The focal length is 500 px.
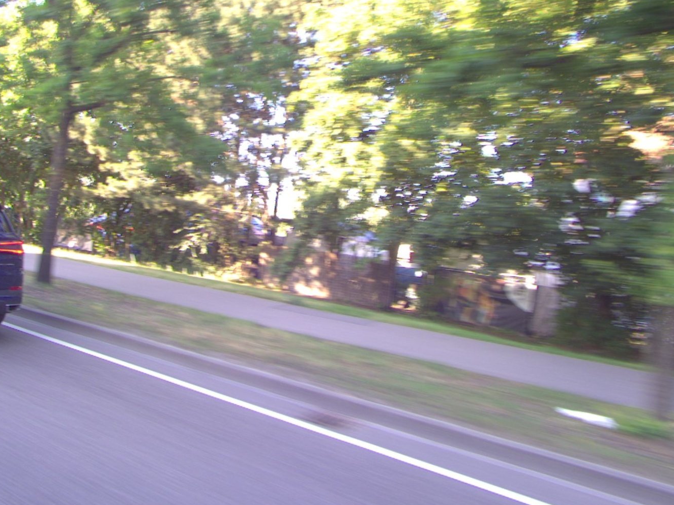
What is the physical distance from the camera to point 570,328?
15.4 metres

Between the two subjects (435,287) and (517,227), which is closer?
(517,227)

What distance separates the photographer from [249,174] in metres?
18.3

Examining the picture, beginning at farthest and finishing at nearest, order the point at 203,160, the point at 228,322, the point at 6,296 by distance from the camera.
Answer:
the point at 203,160 > the point at 228,322 > the point at 6,296

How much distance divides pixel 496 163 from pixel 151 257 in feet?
60.0

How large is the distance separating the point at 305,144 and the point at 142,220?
9.74 metres

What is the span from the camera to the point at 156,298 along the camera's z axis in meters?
10.3

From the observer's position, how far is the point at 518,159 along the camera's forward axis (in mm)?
11207

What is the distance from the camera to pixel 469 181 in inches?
493

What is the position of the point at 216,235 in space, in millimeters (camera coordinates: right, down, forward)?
(-5505, -732, 22398)

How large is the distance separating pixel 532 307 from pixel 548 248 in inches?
288

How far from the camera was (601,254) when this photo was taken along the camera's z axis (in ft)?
34.3

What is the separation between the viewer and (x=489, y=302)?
1779cm

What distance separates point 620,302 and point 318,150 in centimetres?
1040

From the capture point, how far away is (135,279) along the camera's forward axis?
13.2 m

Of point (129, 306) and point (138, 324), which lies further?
point (129, 306)

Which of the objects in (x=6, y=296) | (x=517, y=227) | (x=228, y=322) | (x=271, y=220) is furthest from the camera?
(x=271, y=220)

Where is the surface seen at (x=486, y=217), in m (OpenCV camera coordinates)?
(3.11, -0.71, 10.90)

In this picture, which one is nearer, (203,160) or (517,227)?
(203,160)

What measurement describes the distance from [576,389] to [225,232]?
1752cm

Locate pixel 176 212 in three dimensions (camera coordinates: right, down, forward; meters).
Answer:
(-7.56, -1.82, 23.03)

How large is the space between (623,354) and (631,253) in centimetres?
693

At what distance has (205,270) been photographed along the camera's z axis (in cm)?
2277
